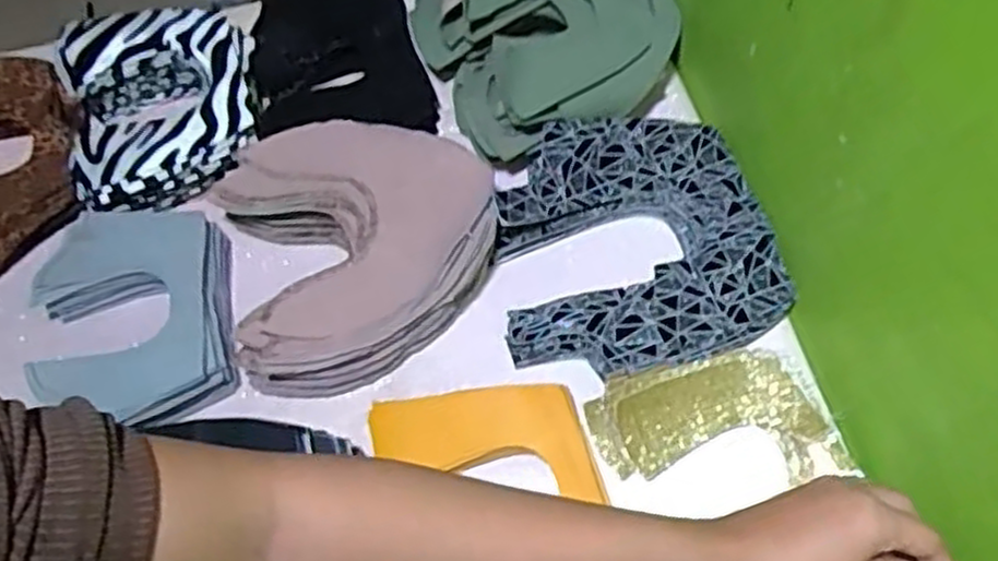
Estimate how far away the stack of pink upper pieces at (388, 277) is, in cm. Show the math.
Opposite edges: (207, 197), (495, 197)
Real span ~ 20.0 cm
Apparent span = 495 - 207 = 288 px
Focal length ~ 830 px
Distance from the camera = focal length * real span / apparent span = 830 * 20.0 / 288 = 57.6 cm
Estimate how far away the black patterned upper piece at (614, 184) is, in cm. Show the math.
Opposite edges: (497, 256), (781, 256)
Real span ~ 19.8 cm
Apparent span = 781 - 497 = 284 px
Distance from the camera = focal length * real span / apparent span = 830 * 19.8 / 284 = 57.9 cm
